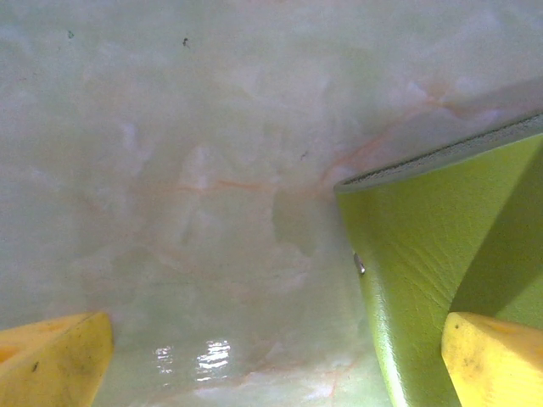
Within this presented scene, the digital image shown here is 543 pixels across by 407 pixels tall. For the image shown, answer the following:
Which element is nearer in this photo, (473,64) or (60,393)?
(60,393)

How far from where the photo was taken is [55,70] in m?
0.085

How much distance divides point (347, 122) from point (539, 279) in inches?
2.61

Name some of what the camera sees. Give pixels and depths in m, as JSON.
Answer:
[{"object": "green holder", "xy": [424, 246], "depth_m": 0.083}]

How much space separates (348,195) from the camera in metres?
0.085

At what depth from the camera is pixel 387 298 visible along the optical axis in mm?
87

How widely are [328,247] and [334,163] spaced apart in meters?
0.025

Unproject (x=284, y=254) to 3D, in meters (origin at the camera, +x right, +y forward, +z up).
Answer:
(0.004, 0.098, -0.015)

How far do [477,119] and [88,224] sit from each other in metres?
0.116

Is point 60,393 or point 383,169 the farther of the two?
point 383,169

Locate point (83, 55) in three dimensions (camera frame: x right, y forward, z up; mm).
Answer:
(-48, 85, 38)

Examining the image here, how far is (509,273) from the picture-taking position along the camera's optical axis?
86 mm

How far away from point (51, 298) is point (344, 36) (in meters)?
0.109

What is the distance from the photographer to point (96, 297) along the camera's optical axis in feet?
0.304

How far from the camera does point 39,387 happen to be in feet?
0.223

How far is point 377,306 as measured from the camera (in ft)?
0.294

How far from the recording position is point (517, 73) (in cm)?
9.9
